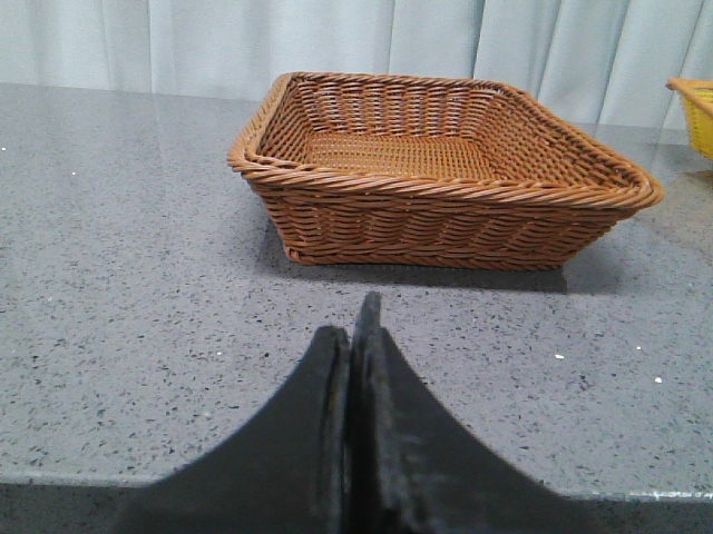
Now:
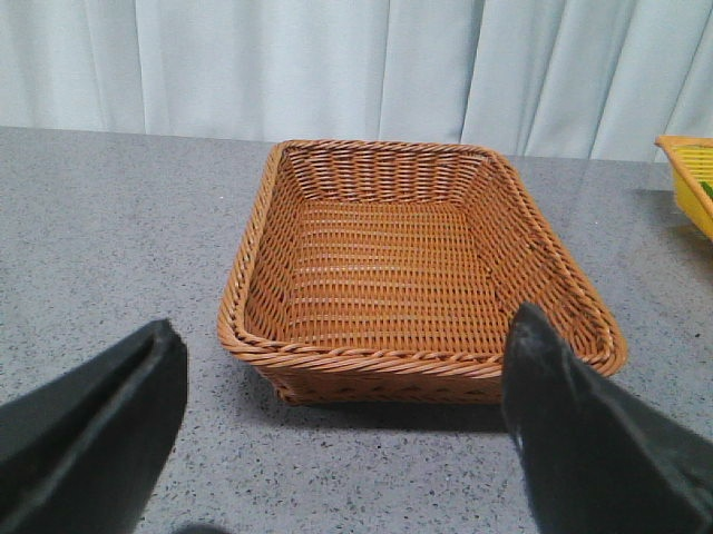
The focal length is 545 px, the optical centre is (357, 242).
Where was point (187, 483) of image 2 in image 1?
[192, 313]
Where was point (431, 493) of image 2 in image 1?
[458, 329]
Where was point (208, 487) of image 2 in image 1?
[215, 317]
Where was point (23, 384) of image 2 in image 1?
[16, 242]
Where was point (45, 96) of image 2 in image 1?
[53, 52]
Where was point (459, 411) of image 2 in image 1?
[483, 274]
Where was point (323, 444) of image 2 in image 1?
[339, 292]
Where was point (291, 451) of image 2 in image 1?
[304, 295]
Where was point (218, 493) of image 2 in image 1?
[226, 321]
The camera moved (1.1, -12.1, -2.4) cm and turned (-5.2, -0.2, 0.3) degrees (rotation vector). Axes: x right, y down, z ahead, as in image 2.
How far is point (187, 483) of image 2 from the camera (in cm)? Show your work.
Match in image 1: (192, 313)
Lens distortion: small
Corrected for the turn = (192, 313) rotated by (5.2, 0.2, -0.3) degrees = (196, 264)
Parallax in y = 264 - 483 = -219 px
Pixels from centre = 264 - 242 = 22 px
Depth = (focal length * move down - pixels from centre * move ahead) / parallax = (545 * (-12.1) - 22 * (-2.4)) / (-219) = (-6594.5 - (-52.8)) / (-219) = -6541.7 / (-219) = 29.9 cm
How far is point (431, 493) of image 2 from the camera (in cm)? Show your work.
Match in image 1: (458, 329)
Lens distortion: small
Corrected for the turn = (458, 329) rotated by (5.2, 0.2, -0.3) degrees = (459, 278)
Parallax in y = 278 - 493 = -215 px
Pixels from centre = 278 - 242 = 36 px
Depth = (focal length * move down - pixels from centre * move ahead) / parallax = (545 * (-12.1) - 36 * (-2.4)) / (-215) = (-6594.5 - (-86.4)) / (-215) = -6508.1 / (-215) = 30.3 cm
